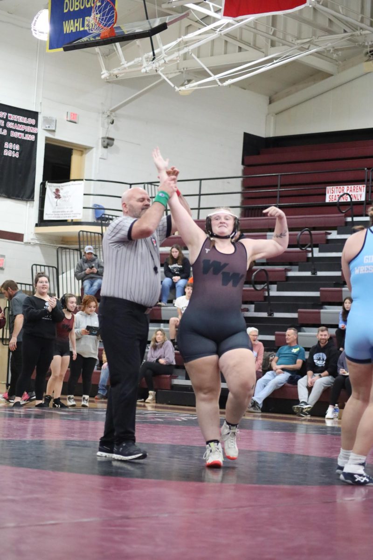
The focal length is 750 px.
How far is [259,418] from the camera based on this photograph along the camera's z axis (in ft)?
31.8

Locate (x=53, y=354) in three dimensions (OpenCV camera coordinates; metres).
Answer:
(-1.76, 0.99, 9.98)

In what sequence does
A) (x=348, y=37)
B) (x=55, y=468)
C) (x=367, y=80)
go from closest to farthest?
1. (x=55, y=468)
2. (x=348, y=37)
3. (x=367, y=80)

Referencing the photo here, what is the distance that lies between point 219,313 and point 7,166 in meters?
15.2

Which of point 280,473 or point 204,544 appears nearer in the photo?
point 204,544

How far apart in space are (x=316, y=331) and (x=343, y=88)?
10.7 m

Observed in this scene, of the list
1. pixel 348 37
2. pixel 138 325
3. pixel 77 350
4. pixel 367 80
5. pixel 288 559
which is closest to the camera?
pixel 288 559

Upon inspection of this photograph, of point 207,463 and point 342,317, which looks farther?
point 342,317

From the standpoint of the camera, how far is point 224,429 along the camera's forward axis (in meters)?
4.57

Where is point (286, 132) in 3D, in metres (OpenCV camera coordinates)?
(3.03, -4.44, 22.72)

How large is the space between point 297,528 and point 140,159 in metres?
18.9

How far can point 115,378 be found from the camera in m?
4.30

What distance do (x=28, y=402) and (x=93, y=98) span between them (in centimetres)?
1206

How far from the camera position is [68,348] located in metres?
10.2

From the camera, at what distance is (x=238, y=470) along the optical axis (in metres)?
4.04

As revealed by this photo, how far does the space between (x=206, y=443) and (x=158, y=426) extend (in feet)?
9.57

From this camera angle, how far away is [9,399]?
10.5 metres

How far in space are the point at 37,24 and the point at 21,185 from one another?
12.5ft

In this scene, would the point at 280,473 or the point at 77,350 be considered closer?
the point at 280,473

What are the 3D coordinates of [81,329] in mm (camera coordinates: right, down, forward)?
(-1460, 690, 10461)

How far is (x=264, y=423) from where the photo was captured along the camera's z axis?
8.60 metres

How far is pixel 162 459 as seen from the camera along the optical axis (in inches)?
170

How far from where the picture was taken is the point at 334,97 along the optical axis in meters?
21.4
